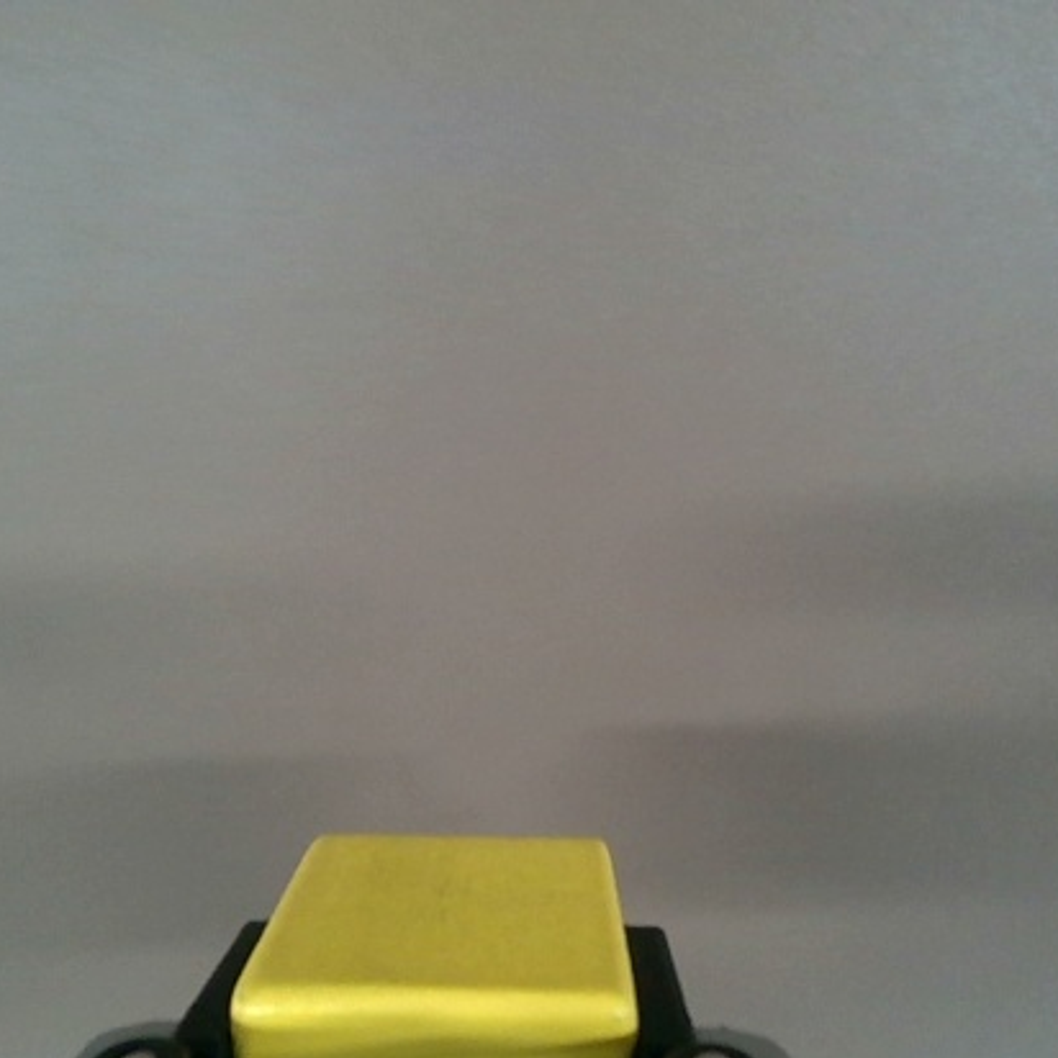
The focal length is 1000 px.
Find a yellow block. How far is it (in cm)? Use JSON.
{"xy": [435, 1013], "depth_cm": 12.2}
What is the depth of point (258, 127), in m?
0.242
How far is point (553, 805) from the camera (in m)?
0.289
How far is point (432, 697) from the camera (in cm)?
28.1
